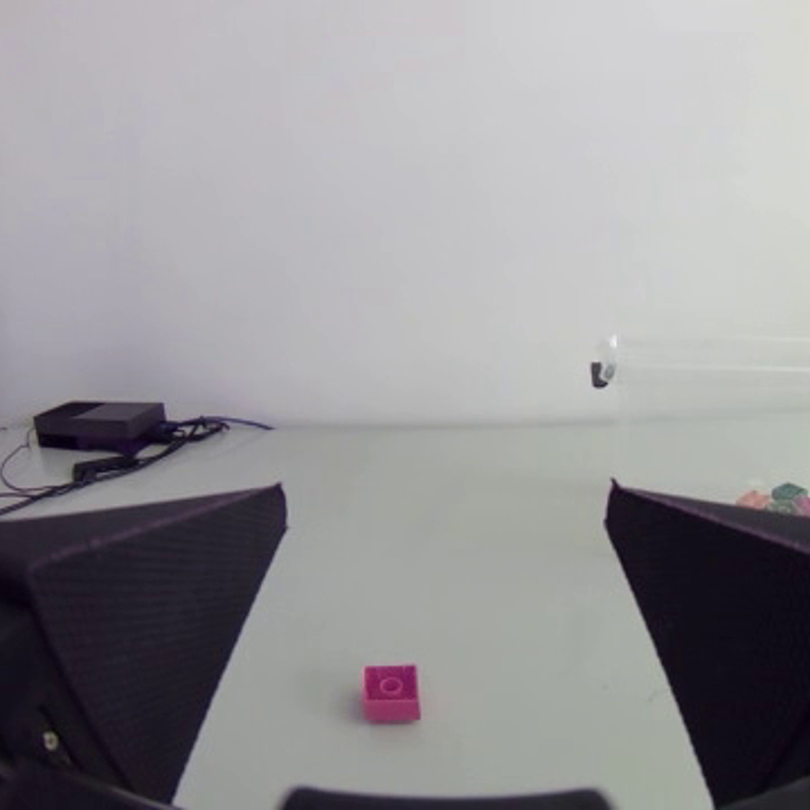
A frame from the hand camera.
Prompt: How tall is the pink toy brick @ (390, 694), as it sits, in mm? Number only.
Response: 24

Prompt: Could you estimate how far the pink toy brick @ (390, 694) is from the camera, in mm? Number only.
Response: 248

